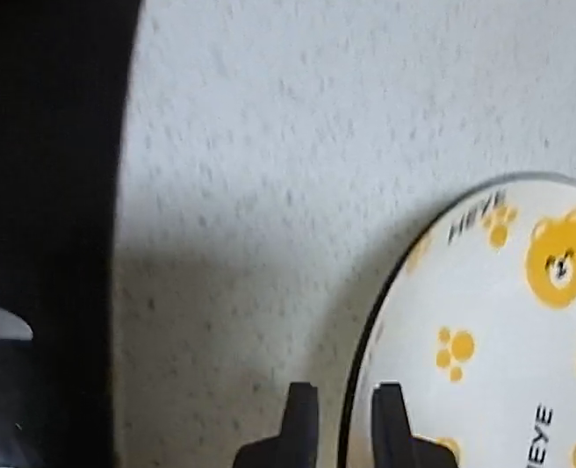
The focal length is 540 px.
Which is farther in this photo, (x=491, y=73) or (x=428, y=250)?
(x=491, y=73)

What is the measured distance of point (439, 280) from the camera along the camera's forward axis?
0.561ft

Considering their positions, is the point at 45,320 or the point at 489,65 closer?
the point at 45,320

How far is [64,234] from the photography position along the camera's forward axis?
0.491ft

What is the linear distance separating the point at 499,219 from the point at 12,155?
0.536 ft

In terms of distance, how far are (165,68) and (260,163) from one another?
4.9cm

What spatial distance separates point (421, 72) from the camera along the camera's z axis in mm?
230

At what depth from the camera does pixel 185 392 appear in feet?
0.51

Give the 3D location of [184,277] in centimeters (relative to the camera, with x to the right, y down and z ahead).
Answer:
(-3.2, 1.3, 16.5)

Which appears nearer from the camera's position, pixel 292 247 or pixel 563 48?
pixel 292 247

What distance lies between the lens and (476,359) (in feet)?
0.59

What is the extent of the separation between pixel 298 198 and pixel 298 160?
0.048ft

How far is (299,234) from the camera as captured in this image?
7.20 inches

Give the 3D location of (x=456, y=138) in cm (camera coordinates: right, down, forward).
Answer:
(7.1, -4.2, 22.3)

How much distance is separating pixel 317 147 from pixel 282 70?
34 mm

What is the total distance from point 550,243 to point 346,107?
0.10 meters

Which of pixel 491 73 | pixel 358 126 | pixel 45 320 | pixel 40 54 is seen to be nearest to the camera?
pixel 45 320

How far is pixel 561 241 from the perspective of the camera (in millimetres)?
197

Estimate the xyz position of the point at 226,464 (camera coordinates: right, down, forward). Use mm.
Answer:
(-20, 68, 151)

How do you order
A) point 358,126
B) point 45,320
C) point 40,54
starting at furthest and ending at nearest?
point 358,126 → point 40,54 → point 45,320

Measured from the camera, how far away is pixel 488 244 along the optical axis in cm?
18.2

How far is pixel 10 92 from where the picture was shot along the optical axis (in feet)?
0.51

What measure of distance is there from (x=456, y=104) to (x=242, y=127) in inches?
4.02
